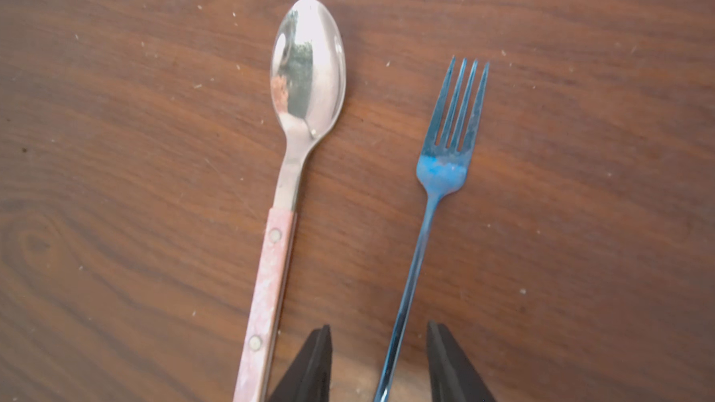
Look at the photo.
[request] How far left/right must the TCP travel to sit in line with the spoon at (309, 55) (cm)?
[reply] Close to 2.9 cm left.
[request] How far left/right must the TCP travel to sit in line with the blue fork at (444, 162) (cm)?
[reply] Close to 3.5 cm right.
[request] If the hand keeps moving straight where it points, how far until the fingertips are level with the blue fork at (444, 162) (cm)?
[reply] The blue fork at (444, 162) is 5.5 cm ahead.
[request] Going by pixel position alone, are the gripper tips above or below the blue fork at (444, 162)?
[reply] The gripper tips appear below the blue fork at (444, 162) in the 2D image.
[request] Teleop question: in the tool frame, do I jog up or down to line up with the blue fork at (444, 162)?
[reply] Move the gripper up.
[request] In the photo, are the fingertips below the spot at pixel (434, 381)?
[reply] No.
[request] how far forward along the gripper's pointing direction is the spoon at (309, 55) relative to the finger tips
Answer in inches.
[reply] 3.0 in forward.
